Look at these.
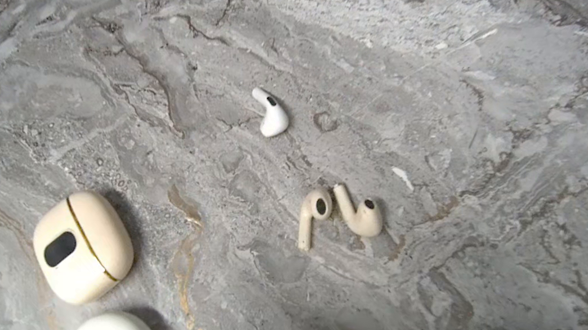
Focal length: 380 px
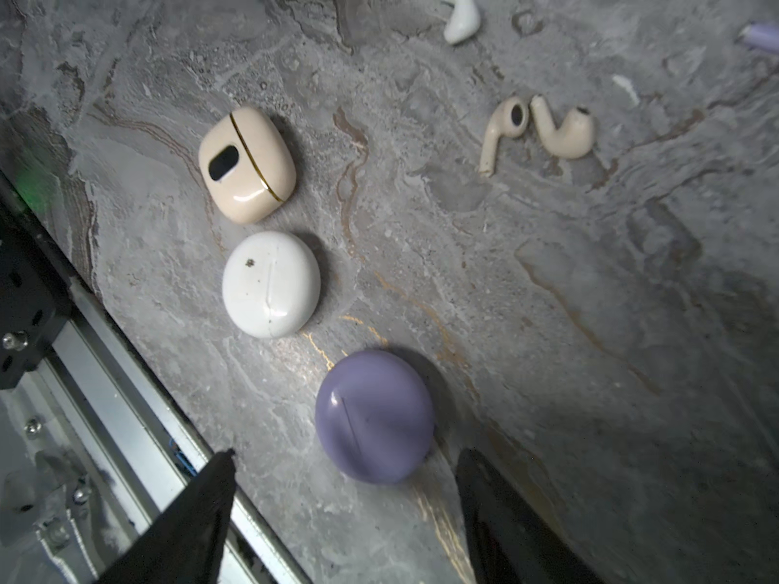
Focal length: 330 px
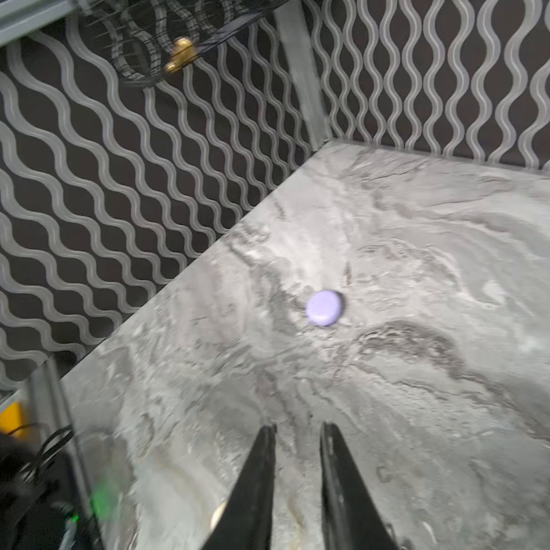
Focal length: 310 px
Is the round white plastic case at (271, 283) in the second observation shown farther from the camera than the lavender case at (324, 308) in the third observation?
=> No
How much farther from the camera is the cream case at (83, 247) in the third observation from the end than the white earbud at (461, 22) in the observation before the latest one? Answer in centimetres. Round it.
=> 4cm
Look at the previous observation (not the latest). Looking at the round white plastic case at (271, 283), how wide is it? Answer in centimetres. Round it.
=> 5cm
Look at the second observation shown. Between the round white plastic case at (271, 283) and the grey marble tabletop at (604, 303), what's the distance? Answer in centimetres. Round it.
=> 14cm
